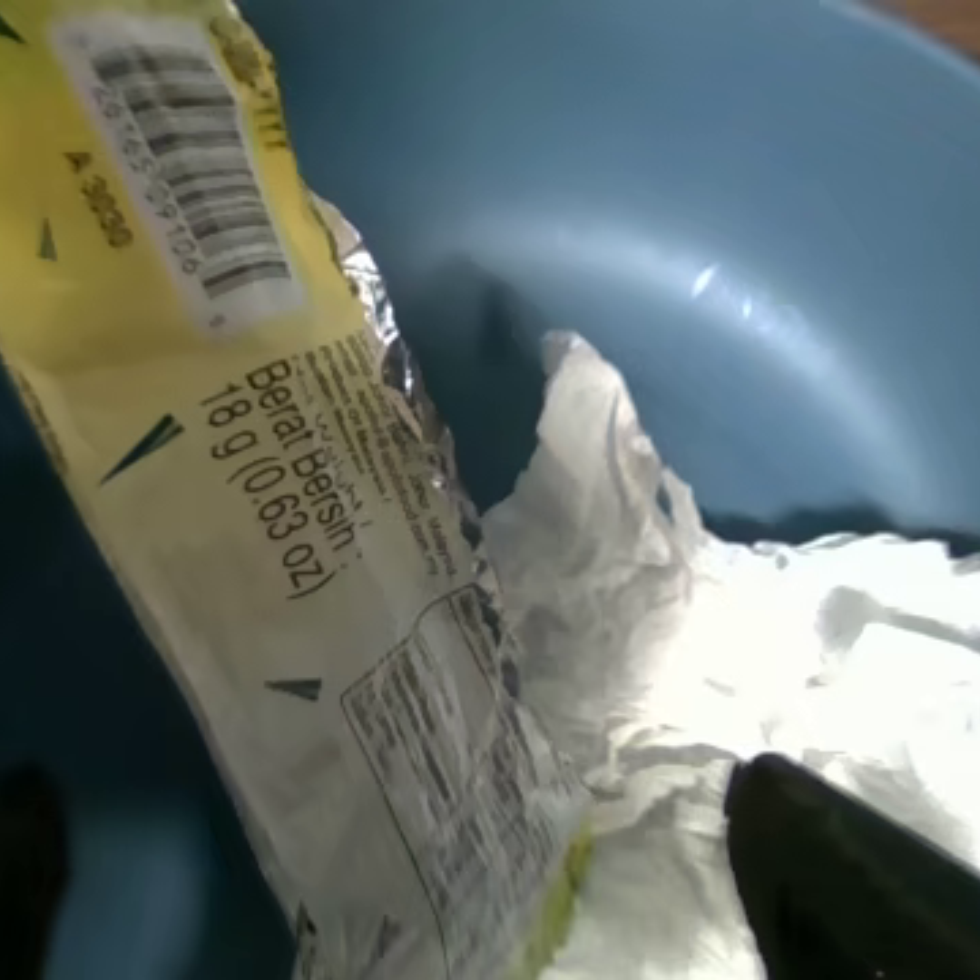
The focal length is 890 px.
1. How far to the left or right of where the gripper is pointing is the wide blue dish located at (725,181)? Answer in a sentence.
The TCP must translate sideways to align with the wide blue dish, by 5.0 centimetres to the right.
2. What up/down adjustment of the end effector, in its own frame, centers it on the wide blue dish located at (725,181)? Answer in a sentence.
The TCP, moving up or down in the gripper's own frame to center on the wide blue dish located at (725,181), needs to go 5.6 centimetres up.
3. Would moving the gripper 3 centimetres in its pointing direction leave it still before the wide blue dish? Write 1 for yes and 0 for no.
1
